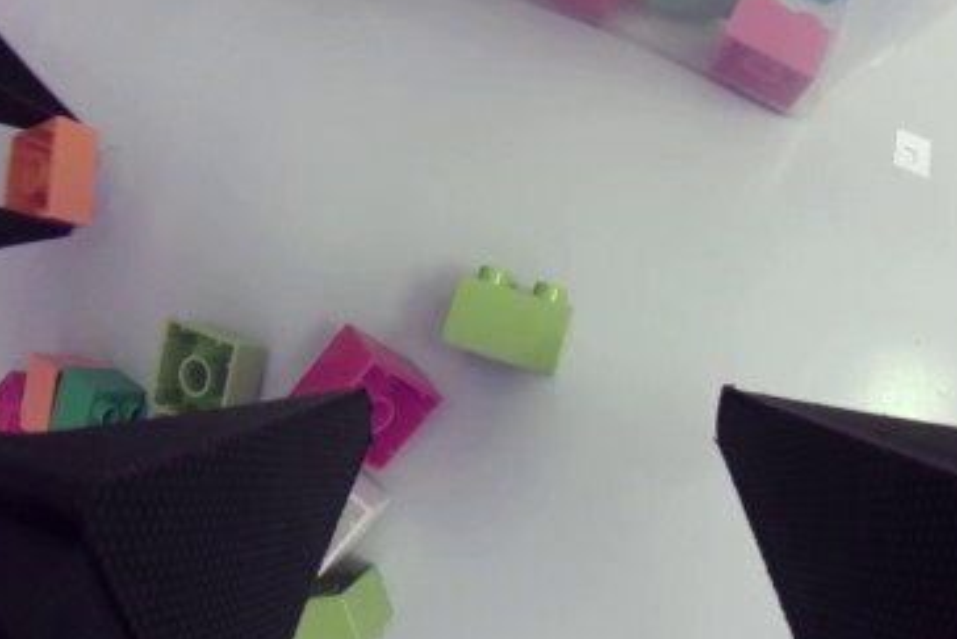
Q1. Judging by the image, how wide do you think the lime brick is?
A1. 2.1 cm

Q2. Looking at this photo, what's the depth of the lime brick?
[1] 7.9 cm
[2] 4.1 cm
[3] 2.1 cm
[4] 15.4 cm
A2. 4

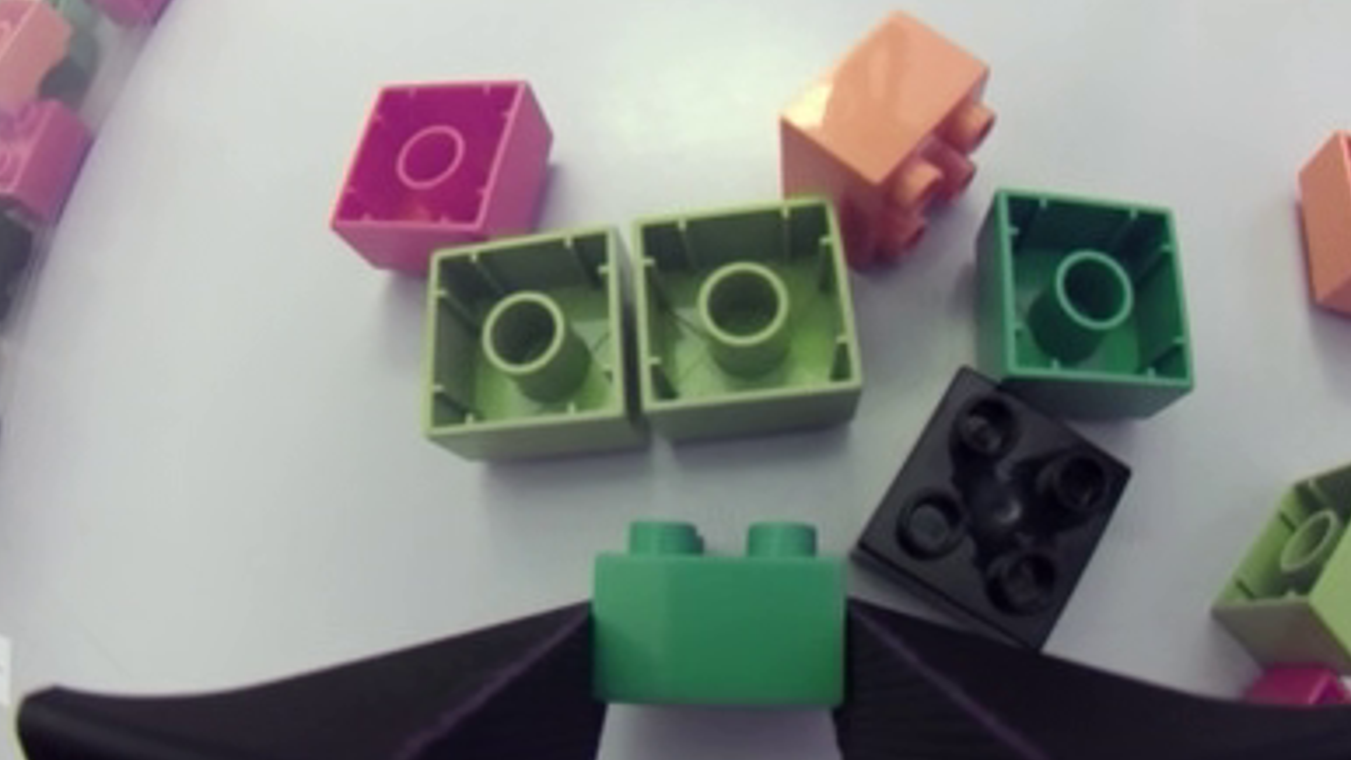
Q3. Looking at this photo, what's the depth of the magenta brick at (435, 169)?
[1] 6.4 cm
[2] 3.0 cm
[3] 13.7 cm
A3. 3

